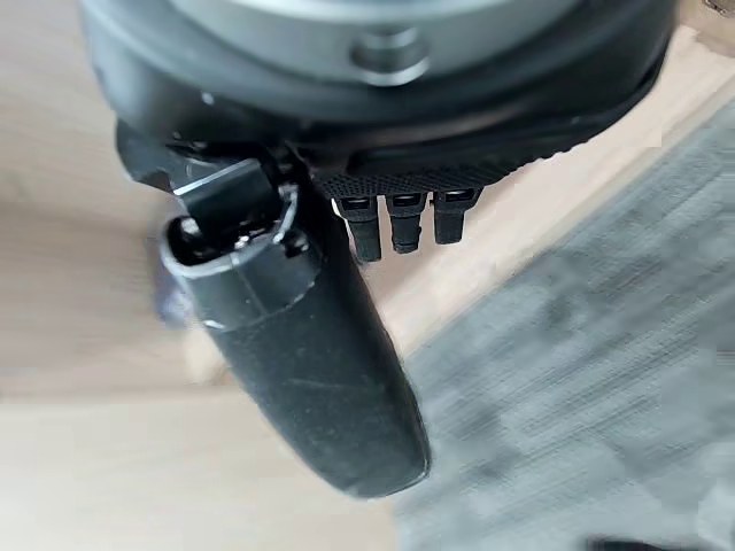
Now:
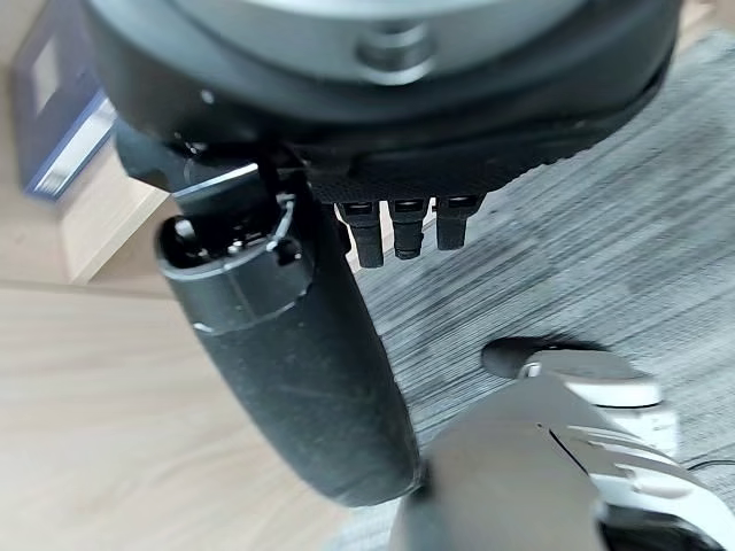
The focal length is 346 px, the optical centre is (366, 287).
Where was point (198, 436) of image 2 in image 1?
[302, 519]
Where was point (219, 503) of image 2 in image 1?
out of view
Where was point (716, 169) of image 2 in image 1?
out of view
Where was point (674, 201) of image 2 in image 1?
out of view
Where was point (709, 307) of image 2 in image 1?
out of view
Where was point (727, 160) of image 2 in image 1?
out of view
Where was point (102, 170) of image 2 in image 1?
hidden
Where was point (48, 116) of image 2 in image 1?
hidden
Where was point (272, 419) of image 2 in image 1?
on the gripper
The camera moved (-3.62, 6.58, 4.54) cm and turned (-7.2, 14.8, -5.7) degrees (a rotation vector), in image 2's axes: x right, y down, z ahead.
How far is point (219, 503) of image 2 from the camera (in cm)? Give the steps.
Same point in image 1: out of view, so can't triangulate
Depth by eye ≈ 50.8 cm
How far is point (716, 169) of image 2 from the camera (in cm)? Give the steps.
Same point in image 1: out of view, so can't triangulate
Depth by eye ≈ 50.2 cm
